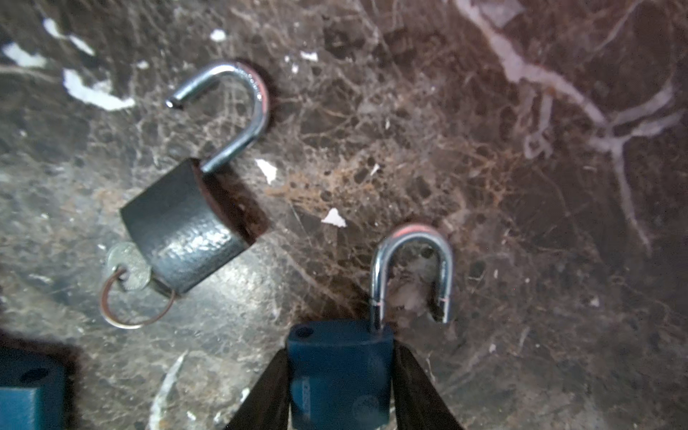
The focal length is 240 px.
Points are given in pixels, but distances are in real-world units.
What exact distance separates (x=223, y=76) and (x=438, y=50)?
0.231 feet

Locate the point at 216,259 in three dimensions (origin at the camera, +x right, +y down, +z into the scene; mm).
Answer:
(-39, 11, 76)

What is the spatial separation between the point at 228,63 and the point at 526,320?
0.14 meters

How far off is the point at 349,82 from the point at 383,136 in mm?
20

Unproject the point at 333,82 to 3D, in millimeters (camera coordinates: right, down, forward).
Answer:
(-3, -43, 79)

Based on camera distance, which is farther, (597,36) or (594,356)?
(594,356)

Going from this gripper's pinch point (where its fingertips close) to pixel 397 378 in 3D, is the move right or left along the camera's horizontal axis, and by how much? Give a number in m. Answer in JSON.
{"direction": "right", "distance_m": 0.020}

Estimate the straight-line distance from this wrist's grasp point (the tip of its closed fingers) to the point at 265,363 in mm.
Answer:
30

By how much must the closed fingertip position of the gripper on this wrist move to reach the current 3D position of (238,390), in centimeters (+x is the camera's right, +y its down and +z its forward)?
(-4.1, 1.4, 0.4)

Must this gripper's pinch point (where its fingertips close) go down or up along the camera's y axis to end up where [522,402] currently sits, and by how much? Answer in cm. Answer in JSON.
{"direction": "down", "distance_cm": 2.3}

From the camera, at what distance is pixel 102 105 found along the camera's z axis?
0.08m

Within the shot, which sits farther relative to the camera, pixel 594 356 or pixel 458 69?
pixel 594 356

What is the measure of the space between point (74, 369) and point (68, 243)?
0.158 ft

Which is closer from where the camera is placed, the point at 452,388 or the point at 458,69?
the point at 458,69

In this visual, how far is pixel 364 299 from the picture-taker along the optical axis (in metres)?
0.09

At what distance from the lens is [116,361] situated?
0.308ft

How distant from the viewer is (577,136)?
0.282ft

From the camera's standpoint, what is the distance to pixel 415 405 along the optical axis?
64 millimetres

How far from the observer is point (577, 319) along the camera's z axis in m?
0.10

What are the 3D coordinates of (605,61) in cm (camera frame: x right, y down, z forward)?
(9.0, -5.2, 8.2)

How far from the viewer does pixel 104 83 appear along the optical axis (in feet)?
0.25

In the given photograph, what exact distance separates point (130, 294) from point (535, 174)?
15.5cm

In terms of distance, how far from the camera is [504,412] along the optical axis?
0.11 m

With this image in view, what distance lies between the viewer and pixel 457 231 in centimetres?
9.0

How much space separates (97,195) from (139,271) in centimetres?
2.9
